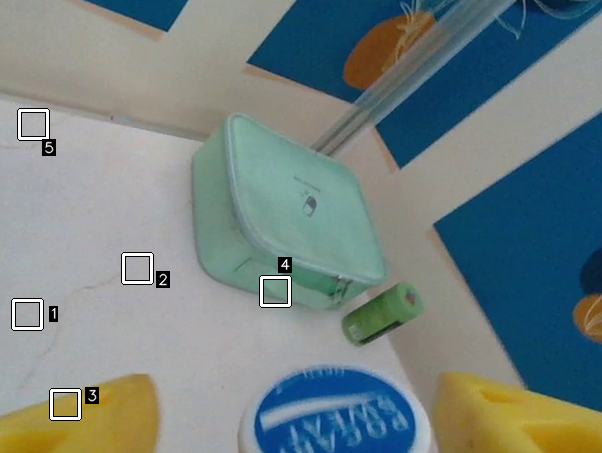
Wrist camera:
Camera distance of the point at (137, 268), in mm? Approx. 493 millimetres.
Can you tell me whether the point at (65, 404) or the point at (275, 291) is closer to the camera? The point at (65, 404).
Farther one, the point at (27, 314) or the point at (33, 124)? The point at (33, 124).
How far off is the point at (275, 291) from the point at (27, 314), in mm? Approx. 274 millimetres.
